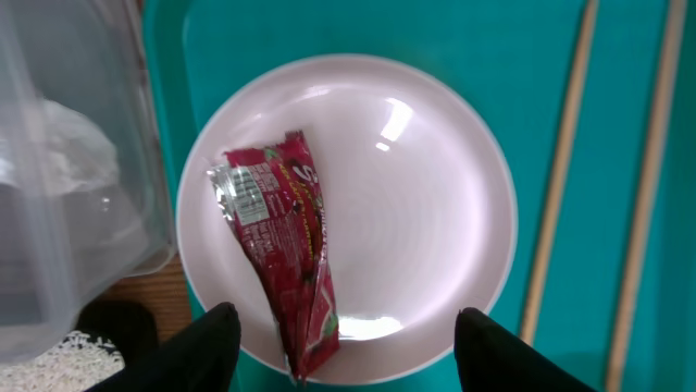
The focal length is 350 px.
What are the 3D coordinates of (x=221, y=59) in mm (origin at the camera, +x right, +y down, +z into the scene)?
(-75, -81, 205)

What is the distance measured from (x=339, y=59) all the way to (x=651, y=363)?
280 mm

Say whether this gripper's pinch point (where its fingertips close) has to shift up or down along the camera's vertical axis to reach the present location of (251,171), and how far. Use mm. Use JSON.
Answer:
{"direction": "up", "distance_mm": 48}

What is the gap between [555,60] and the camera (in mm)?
205

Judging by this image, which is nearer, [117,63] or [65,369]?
[117,63]

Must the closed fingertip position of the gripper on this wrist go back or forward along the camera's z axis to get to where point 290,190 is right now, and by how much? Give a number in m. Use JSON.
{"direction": "forward", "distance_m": 0.106}

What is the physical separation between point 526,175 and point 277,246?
157mm

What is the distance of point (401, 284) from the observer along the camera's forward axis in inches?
8.74

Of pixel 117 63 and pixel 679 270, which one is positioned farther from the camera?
pixel 679 270

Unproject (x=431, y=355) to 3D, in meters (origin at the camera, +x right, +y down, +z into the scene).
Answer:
(0.049, 0.095, 0.212)

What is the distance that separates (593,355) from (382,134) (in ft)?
0.674

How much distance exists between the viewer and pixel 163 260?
0.712ft

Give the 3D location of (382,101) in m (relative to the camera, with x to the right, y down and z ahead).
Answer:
(0.018, -0.053, 0.196)

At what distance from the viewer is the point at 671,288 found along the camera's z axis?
22.0cm

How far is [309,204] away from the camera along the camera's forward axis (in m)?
0.201

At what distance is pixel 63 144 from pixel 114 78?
0.162ft

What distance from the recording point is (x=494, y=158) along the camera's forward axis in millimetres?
191

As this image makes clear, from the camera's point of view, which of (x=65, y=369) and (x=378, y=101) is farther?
(x=65, y=369)

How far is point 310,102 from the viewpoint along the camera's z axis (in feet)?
0.640

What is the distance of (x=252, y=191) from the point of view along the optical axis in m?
0.203

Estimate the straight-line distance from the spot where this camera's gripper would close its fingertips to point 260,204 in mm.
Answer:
125

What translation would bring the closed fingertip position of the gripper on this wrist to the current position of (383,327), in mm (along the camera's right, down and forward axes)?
(23, 50, 131)

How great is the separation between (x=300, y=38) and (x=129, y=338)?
0.666 feet

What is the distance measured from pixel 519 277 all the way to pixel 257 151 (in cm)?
18.1

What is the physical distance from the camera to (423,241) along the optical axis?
217mm
